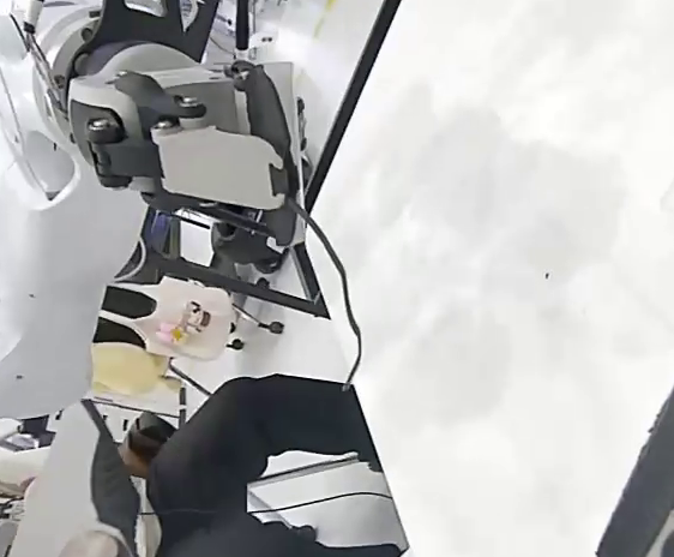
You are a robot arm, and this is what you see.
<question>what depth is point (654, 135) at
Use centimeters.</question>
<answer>About 23.4 cm</answer>
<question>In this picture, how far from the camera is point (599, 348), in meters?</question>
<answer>About 0.226 m</answer>
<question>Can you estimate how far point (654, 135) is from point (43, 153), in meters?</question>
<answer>About 0.319 m</answer>
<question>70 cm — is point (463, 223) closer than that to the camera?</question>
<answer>Yes</answer>
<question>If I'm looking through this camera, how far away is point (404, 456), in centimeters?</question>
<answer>About 32.4 cm</answer>
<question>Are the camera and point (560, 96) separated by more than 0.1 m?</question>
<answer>Yes</answer>
